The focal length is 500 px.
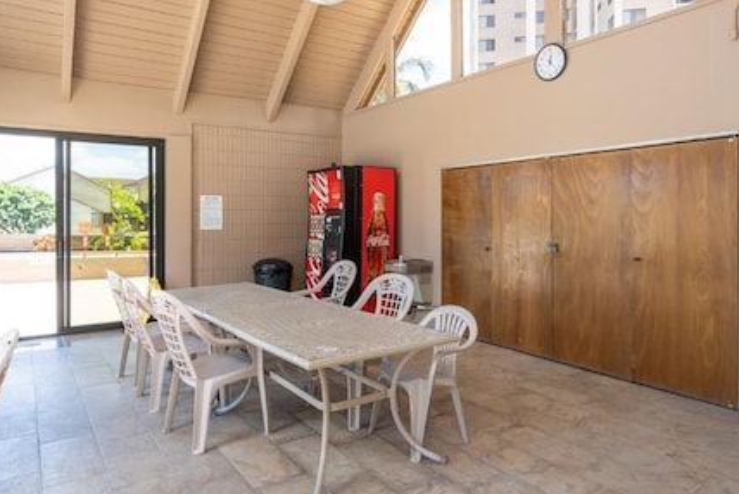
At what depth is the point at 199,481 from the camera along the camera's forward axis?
2.57m

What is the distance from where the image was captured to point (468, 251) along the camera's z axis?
17.9 ft

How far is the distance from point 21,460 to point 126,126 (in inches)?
158

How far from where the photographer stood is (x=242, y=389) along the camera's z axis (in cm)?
381

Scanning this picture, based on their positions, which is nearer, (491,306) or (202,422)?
(202,422)

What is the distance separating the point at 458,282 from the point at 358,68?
3.29 meters

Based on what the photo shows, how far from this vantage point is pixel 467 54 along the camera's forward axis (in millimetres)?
5413

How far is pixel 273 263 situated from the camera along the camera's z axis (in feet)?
21.3

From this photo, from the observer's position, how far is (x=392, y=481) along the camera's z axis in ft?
8.49

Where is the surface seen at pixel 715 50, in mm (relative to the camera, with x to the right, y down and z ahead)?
(2346, -1340, 3437)

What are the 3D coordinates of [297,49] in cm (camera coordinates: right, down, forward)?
(-85, -235, 580)

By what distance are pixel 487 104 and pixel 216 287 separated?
317 cm

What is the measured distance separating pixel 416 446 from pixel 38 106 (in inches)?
206

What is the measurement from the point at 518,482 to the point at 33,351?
4612 millimetres

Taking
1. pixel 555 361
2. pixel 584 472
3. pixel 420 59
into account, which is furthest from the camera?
pixel 420 59

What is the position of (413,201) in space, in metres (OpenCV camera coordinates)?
(0.53, -0.58, 6.17)

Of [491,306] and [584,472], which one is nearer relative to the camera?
[584,472]

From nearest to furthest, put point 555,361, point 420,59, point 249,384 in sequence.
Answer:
point 249,384 < point 555,361 < point 420,59

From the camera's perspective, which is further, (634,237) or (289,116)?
(289,116)

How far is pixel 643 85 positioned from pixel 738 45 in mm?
620

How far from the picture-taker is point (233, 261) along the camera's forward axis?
659cm

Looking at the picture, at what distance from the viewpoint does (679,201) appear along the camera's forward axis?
3710mm

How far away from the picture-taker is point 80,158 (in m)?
5.47
